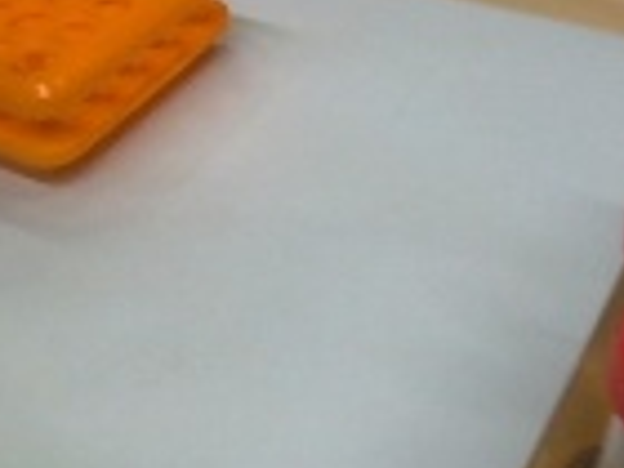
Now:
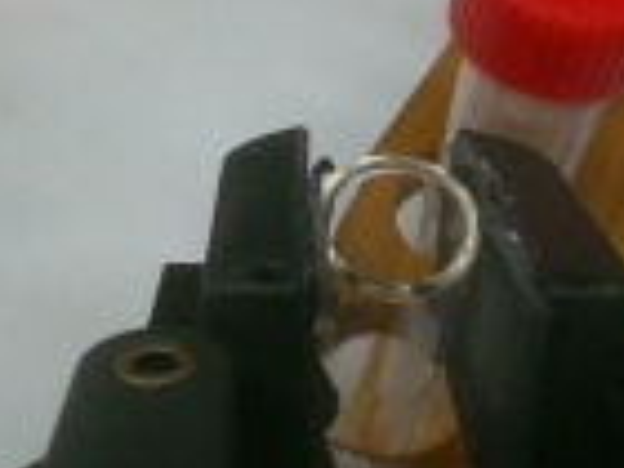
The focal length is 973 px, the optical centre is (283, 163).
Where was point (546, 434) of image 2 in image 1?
out of view
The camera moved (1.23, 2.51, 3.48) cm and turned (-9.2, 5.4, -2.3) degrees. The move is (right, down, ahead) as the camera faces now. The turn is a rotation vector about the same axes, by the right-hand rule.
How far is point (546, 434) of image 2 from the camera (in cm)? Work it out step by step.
Match in image 1: out of view, so can't triangulate
Depth: about 7.3 cm
